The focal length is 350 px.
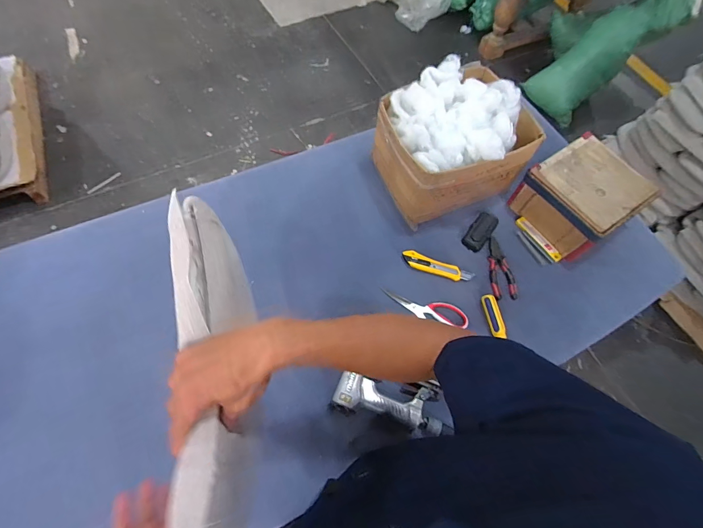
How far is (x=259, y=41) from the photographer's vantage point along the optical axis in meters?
2.338

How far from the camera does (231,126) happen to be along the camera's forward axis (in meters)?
2.009

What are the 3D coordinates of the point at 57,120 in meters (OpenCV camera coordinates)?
(-1.676, -0.815, 2.005)

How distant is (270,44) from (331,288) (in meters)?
2.222

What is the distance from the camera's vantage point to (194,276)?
43.5cm

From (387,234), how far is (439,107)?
300mm

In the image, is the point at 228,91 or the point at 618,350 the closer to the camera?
the point at 618,350

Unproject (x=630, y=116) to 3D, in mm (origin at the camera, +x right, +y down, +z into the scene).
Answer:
(1599, -841, 2013)

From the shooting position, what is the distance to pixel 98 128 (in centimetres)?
197.7

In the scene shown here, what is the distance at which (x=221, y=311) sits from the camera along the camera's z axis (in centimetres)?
43.6

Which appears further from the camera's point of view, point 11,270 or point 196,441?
point 11,270

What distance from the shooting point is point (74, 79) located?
2128mm

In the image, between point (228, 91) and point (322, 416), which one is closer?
point (322, 416)

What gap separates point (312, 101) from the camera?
2.070 meters

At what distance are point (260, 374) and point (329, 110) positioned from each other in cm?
196.1

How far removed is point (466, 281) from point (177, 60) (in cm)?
239.3

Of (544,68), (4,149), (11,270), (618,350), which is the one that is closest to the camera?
(11,270)

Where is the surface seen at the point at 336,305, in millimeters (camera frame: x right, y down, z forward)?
(-32, 91, 770)

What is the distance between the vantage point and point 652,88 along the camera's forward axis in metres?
1.886

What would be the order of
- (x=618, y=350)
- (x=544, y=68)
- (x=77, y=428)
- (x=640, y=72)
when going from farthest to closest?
(x=544, y=68)
(x=640, y=72)
(x=618, y=350)
(x=77, y=428)

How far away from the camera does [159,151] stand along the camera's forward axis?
1.881 m

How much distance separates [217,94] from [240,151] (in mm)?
496

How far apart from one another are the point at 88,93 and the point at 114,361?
2.126 meters
